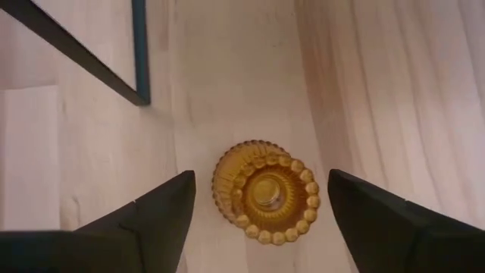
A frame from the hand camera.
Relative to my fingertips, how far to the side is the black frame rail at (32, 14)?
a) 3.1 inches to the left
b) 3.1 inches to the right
a)
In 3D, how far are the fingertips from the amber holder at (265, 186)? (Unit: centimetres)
0.4 centimetres
